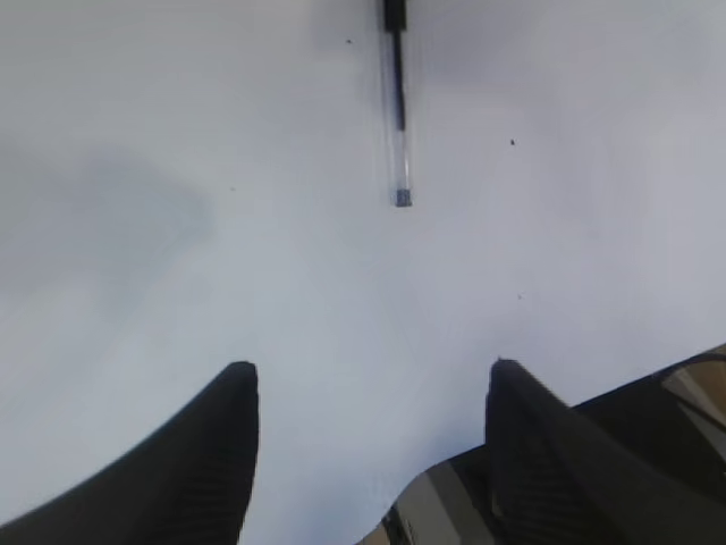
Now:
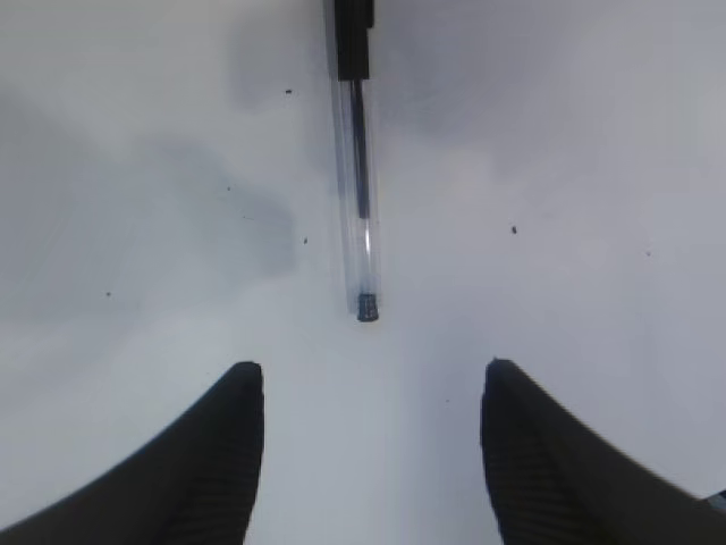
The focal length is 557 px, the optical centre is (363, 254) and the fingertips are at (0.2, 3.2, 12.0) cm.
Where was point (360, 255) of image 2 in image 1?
[399, 160]
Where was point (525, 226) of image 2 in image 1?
[522, 140]
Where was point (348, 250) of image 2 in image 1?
[390, 155]
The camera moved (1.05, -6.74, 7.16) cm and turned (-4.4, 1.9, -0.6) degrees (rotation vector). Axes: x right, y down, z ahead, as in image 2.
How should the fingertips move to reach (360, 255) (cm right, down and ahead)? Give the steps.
Same point in image 1: (399, 160)
Lens distortion: small
Corrected for the turn = (399, 160) rotated by (4.4, -1.9, 0.6) degrees = (382, 116)
Parallax in y = 116 - 255 = -139 px
Pixels from centre = 116 - 254 = -138 px
Depth = (focal length * move down - pixels from centre * move ahead) / parallax = (557 * (-6.74) - (-138) * 7.16) / (-139) = (-3754.18 - (-988.08)) / (-139) = -2766.1 / (-139) = 19.9 cm
Right of the camera = (x - centre x) * depth / focal length = (360 - 363) * 19.9 / 557 = -0.1 cm
Down from the camera = (y - centre y) * depth / focal length = (255 - 254) * 19.9 / 557 = 0.0 cm
Offset = (right, down, depth) - fingertips = (-0.1, 0.0, 19.9) - (0.2, 3.2, 12.0) = (-0.3, -3.2, 7.9) cm
Between the fingers? no
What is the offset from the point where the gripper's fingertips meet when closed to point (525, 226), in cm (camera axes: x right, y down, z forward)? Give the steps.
Same point in image 1: (522, 140)
Lens distortion: small
Corrected for the turn = (522, 140) rotated by (4.4, -1.9, 0.6) degrees = (506, 97)
Parallax in y = 97 - 226 = -129 px
Pixels from centre = 97 - 254 = -157 px
Depth = (focal length * move down - pixels from centre * move ahead) / parallax = (557 * (-6.74) - (-157) * 7.16) / (-129) = (-3754.18 - (-1124.12)) / (-129) = -2630.06 / (-129) = 20.4 cm
Right of the camera = (x - centre x) * depth / focal length = (525 - 363) * 20.4 / 557 = 5.9 cm
Down from the camera = (y - centre y) * depth / focal length = (226 - 254) * 20.4 / 557 = -1.0 cm
Offset = (right, down, depth) - fingertips = (5.9, -1.0, 20.4) - (0.2, 3.2, 12.0) = (5.7, -4.2, 8.4) cm
Between the fingers? no
